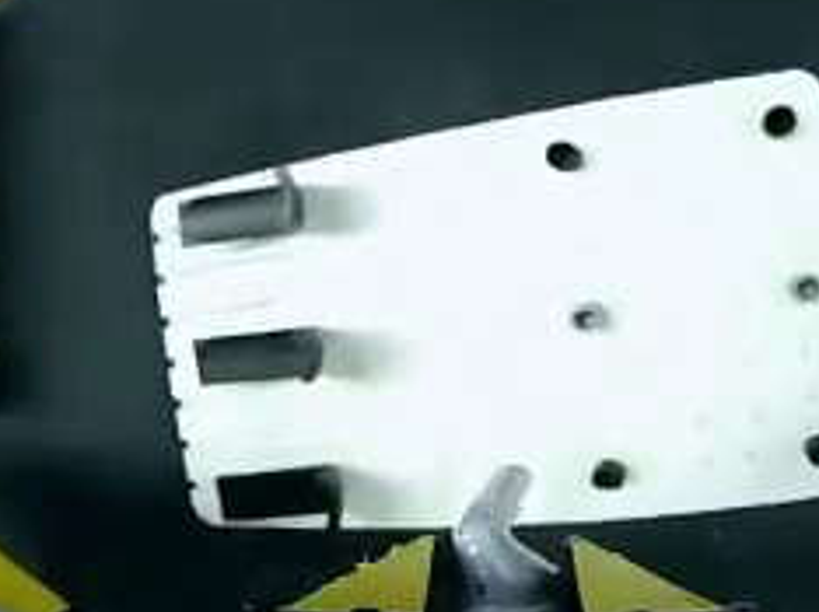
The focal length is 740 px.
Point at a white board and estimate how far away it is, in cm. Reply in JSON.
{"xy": [642, 306], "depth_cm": 26.7}
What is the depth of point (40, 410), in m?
0.36
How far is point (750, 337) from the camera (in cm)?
25.7
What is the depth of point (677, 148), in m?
0.26
